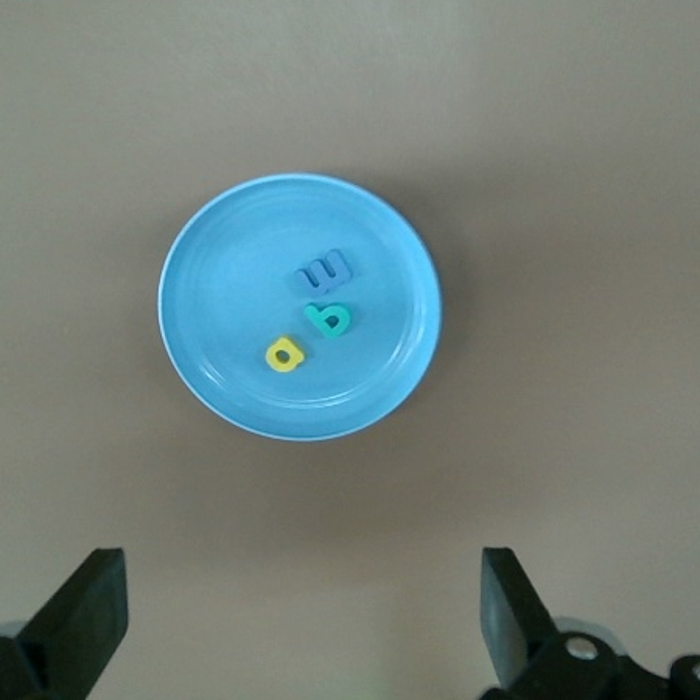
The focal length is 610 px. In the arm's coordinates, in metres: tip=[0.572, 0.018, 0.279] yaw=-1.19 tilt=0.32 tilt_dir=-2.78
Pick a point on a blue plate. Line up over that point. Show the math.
Blue plate: pixel (254, 260)
Going straight down, the gripper lands at: (329, 263)
Offset right in the image ≈ -0.053 m
Offset up in the image ≈ 0.003 m
Image right, in the arm's axes = (cos(yaw), sin(yaw)) = (cos(-1.19), sin(-1.19)) = (0.372, -0.928)
Image up, in the arm's axes = (-sin(yaw), cos(yaw)) = (0.928, 0.372)
Move = offset right * image right + offset up * image up = -0.053 * (0.372, -0.928) + 0.003 * (0.928, 0.372) = (-0.017, 0.050) m
Goal = tip + move = (0.572, 0.018) + (-0.017, 0.050) = (0.555, 0.068) m
Distance to move = sqrt((-0.017)^2 + 0.050^2) = 0.053 m
Lined up before the move (within 0.02 m)? 0.053 >= 0.02, so no
